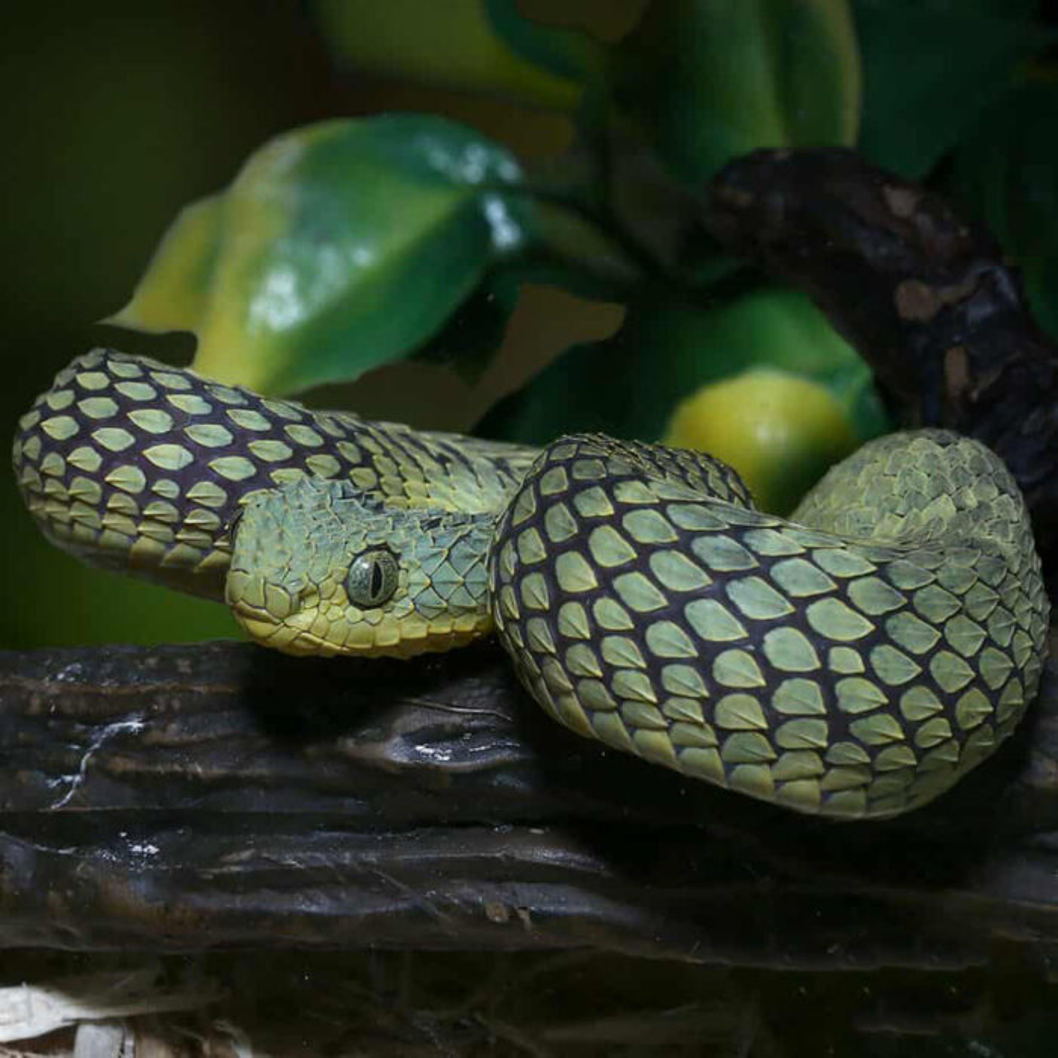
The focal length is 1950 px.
distance camera to the green leaf @ (363, 256) ... 0.243 m
